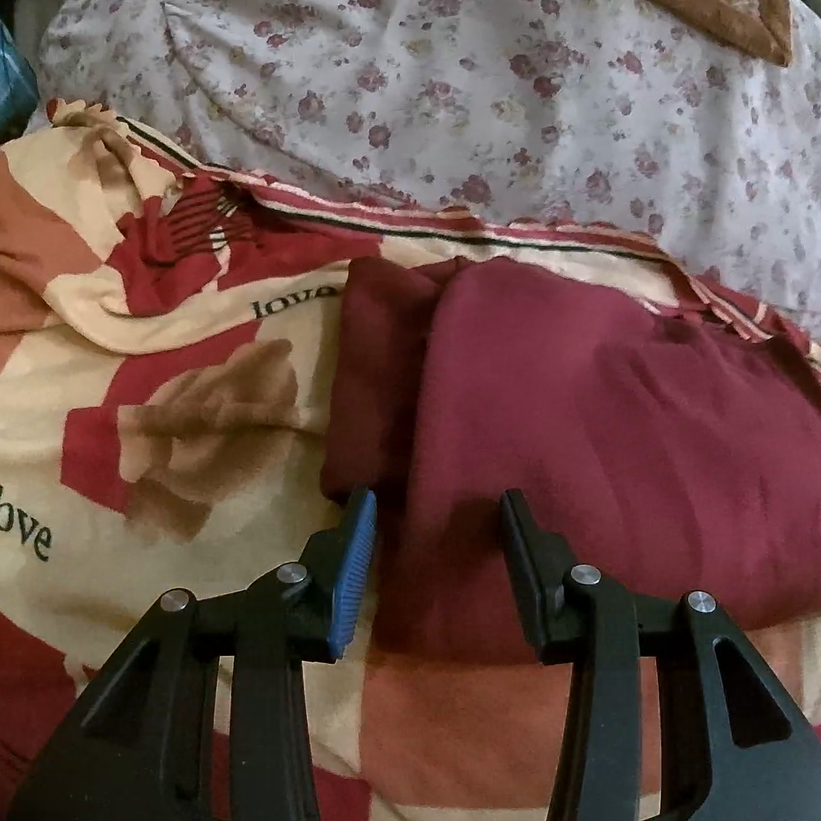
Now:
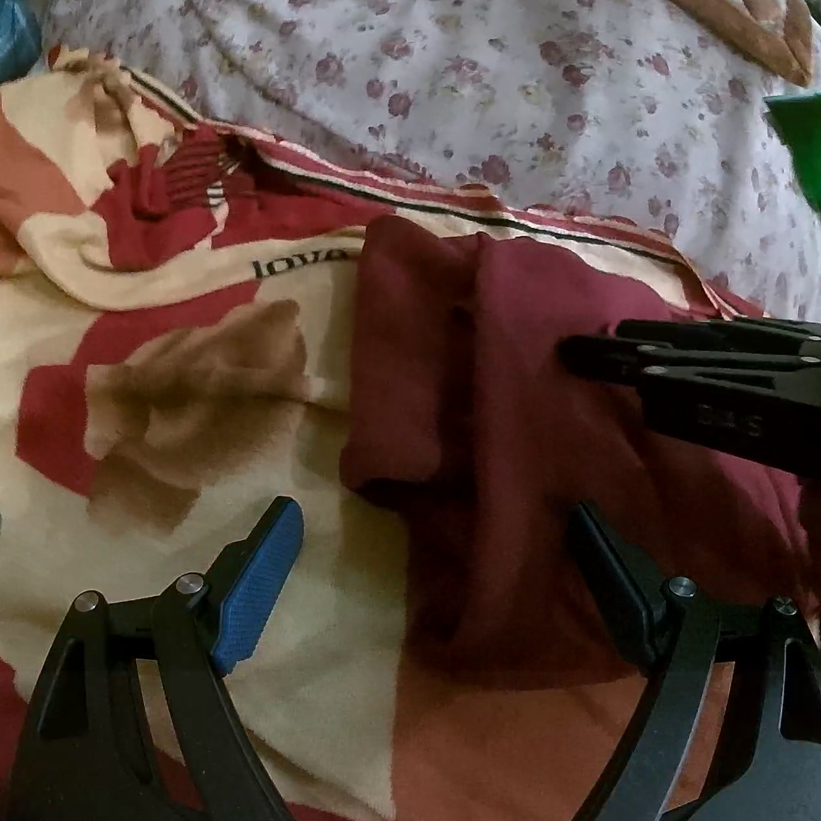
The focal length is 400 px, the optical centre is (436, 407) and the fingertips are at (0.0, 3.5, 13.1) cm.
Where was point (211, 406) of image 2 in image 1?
[220, 436]
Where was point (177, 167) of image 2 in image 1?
[179, 217]
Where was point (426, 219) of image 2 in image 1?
[410, 245]
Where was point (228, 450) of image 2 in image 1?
[234, 472]
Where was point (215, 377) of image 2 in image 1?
[223, 412]
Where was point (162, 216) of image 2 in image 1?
[171, 264]
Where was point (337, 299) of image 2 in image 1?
[325, 334]
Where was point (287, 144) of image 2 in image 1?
[278, 186]
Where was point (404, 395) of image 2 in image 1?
[370, 422]
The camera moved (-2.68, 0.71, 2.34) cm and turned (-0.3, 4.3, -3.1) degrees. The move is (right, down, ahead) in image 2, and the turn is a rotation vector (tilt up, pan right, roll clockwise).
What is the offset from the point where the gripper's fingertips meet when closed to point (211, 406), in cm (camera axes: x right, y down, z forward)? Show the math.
Match in image 1: (220, 436)
Lens distortion: too large to triangulate
Depth by eye ≈ 13.3 cm
Right of the camera ≈ -8.4 cm
Down from the camera ≈ 0.0 cm
From the fingertips = (right, down, depth) − fingertips = (-8.4, 0.0, 13.3) − (0.0, 3.5, 13.1) = (-8.4, -3.5, 0.2) cm
Is that point where the fingertips would close? no
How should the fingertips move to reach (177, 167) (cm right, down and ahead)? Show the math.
Match in image 1: (179, 217)
Lens distortion: too large to triangulate
Depth by eye ≈ 19.1 cm
Right of the camera ≈ -17.4 cm
Down from the camera ≈ -16.2 cm
From the fingertips = (right, down, depth) − fingertips = (-17.4, -16.2, 19.1) − (0.0, 3.5, 13.1) = (-17.4, -19.7, 6.0) cm
Is that point where the fingertips would close? no
